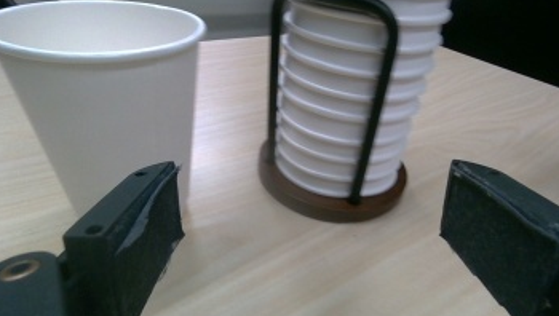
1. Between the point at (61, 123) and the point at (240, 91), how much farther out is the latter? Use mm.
230
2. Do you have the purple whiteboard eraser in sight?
No.
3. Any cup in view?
Yes.
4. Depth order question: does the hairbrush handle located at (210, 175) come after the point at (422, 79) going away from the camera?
No hairbrush handle in this image.
